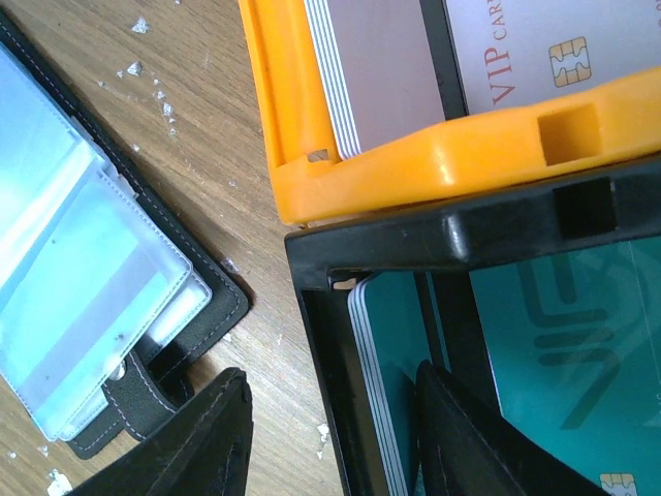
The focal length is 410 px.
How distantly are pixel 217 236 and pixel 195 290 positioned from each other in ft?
0.070

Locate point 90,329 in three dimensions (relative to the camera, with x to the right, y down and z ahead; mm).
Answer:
(-88, 29, 146)

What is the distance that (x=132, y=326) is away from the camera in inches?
5.50

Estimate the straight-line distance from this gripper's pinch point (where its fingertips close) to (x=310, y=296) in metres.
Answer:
0.023

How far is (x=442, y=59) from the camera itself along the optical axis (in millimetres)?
120

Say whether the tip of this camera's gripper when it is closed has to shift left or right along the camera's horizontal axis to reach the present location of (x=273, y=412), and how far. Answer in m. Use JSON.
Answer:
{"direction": "left", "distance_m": 0.023}

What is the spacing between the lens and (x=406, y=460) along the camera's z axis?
0.089 metres

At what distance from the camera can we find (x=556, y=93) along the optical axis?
0.111 meters

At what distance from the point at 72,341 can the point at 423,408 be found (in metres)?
0.130

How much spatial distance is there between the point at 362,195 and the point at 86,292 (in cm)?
12.0

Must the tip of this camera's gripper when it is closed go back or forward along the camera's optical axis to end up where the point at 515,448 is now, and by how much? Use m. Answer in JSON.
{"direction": "back", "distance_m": 0.038}

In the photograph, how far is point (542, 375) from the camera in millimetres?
127

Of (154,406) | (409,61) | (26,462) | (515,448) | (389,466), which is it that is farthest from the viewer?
(26,462)

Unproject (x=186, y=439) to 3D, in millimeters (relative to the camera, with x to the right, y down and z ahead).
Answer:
(-23, 30, 63)

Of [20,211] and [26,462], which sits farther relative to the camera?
[26,462]

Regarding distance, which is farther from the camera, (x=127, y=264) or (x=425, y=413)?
(x=127, y=264)

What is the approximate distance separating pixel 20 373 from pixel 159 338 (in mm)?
64

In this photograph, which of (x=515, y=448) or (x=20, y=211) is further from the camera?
(x=20, y=211)

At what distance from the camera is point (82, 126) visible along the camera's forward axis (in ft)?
0.491

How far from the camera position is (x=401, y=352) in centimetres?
9.4

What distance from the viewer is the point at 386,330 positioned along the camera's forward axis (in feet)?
0.296

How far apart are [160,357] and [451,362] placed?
10.4 centimetres

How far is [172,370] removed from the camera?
15.0 cm

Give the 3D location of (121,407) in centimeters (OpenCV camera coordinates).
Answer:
(-7.5, 5.6, 14.3)

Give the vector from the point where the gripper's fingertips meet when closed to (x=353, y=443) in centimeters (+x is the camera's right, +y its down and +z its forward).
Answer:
(0.5, 1.3, 0.0)

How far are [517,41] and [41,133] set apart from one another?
0.163m

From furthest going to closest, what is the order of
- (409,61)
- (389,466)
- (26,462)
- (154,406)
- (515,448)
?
(26,462)
(154,406)
(409,61)
(389,466)
(515,448)
